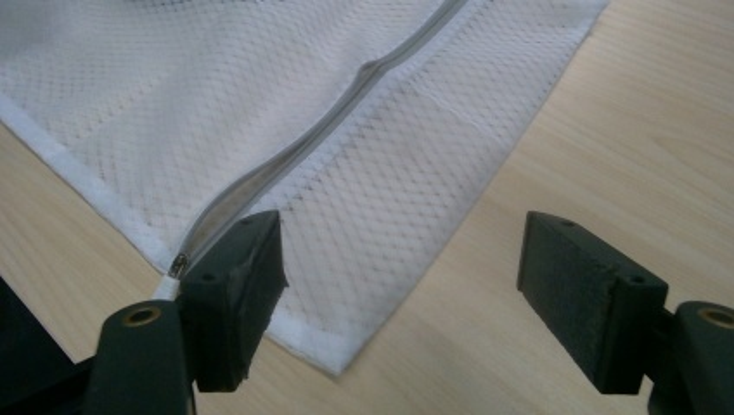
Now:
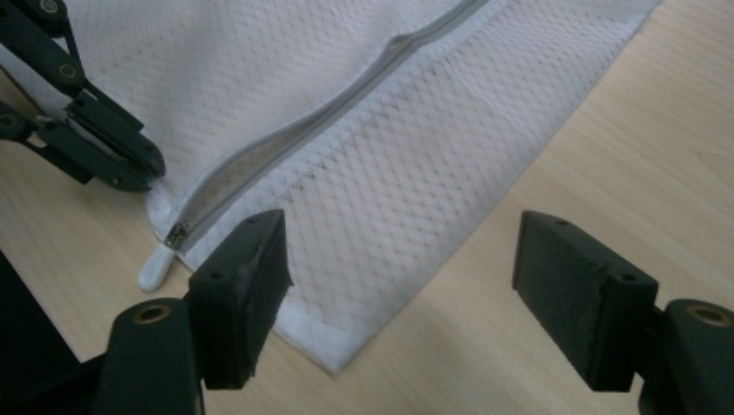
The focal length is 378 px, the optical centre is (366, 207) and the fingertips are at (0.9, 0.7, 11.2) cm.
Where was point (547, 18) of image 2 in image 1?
[504, 31]
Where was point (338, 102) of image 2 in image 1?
[318, 129]
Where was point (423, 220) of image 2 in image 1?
[406, 226]
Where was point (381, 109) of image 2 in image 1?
[358, 131]
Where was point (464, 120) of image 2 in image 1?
[435, 131]
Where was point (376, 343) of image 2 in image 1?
[374, 344]
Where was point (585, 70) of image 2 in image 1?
[544, 73]
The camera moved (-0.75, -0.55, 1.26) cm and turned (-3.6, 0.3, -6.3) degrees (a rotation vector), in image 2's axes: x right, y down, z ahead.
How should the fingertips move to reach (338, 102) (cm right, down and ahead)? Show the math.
Match in image 1: (318, 129)
Lens distortion: small
Corrected for the turn = (318, 129) rotated by (3.6, -0.3, 6.3) degrees = (326, 99)
Parallax in x = 326 - 338 = -12 px
Pixels from centre = 326 - 366 = -40 px
Depth = (focal length * move right - pixels from centre * move ahead) / parallax = (378 * (-0.75) - (-40) * 1.26) / (-12) = (-283.5 - (-50.4)) / (-12) = -233.1 / (-12) = 19.4 cm
Right of the camera = (x - centre x) * depth / focal length = (338 - 366) * 19.4 / 378 = -1.4 cm
Down from the camera = (y - centre y) * depth / focal length = (102 - 207) * 19.4 / 378 = -5.4 cm
From the fingertips = (right, down, depth) - fingertips = (-1.4, -5.4, 19.4) - (0.9, 0.7, 11.2) = (-2.3, -6.1, 8.2) cm
Between the fingers? no
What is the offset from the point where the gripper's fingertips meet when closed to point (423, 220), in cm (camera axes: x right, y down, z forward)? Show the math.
Match in image 1: (406, 226)
Lens distortion: small
Corrected for the turn = (406, 226) rotated by (3.6, -0.3, 6.3) degrees = (403, 206)
Parallax in x = 403 - 423 = -20 px
Pixels from centre = 403 - 366 = 37 px
Depth = (focal length * move right - pixels from centre * move ahead) / parallax = (378 * (-0.75) - 37 * 1.26) / (-20) = (-283.5 - 46.62) / (-20) = -330.12 / (-20) = 16.5 cm
Right of the camera = (x - centre x) * depth / focal length = (423 - 366) * 16.5 / 378 = 2.5 cm
Down from the camera = (y - centre y) * depth / focal length = (220 - 207) * 16.5 / 378 = 0.6 cm
From the fingertips = (right, down, depth) - fingertips = (2.5, 0.6, 16.5) - (0.9, 0.7, 11.2) = (1.6, -0.1, 5.3) cm
Between the fingers? no
